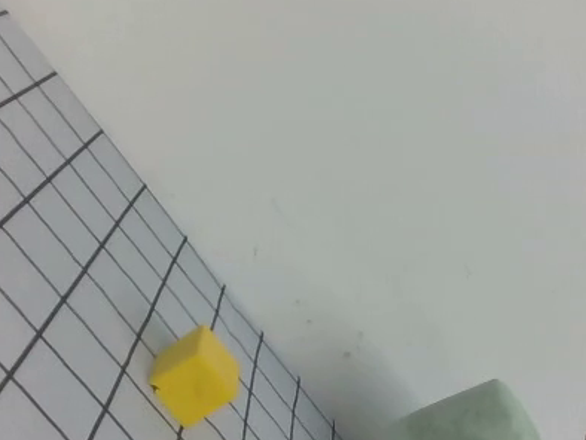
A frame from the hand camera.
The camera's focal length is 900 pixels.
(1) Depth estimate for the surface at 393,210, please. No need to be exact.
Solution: ~65 centimeters
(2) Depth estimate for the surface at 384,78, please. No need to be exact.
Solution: ~62 centimeters
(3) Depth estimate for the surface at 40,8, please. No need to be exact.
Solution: ~60 centimeters
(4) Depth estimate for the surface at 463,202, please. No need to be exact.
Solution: ~65 centimeters
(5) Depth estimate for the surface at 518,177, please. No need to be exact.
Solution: ~65 centimeters
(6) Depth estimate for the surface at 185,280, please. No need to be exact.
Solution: ~61 centimeters
